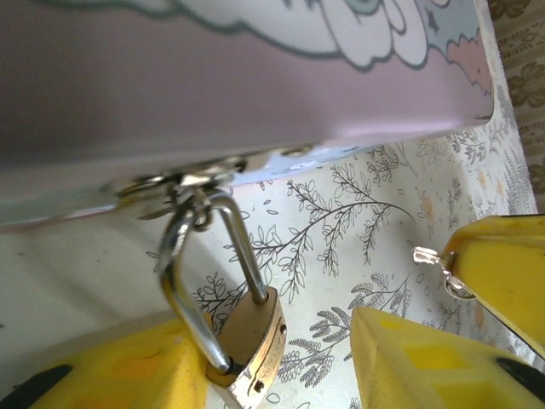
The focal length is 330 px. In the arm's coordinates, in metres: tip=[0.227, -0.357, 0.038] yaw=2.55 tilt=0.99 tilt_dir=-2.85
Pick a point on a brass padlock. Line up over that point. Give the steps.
Brass padlock: at (244, 355)
Going straight down, the gripper lands at: (280, 326)
Error right in the picture ≈ -0.013 m
Error up in the picture ≈ -0.006 m
Picture right, in the arm's axes = (cos(yaw), sin(yaw)) = (cos(2.55), sin(2.55)) = (-0.830, 0.558)
Picture up, in the arm's axes = (-sin(yaw), cos(yaw)) = (-0.558, -0.830)
Move = error right × picture right + error up × picture up = -0.013 × (-0.830, 0.558) + (-0.006) × (-0.558, -0.830) = (0.014, -0.002) m
Target = tip + move = (0.227, -0.357) + (0.014, -0.002) = (0.241, -0.359) m
Distance to move = √(0.014² + (-0.002)²) = 0.014 m
Lined up already (within 0.02 m)? 0.014 < 0.02, so yes
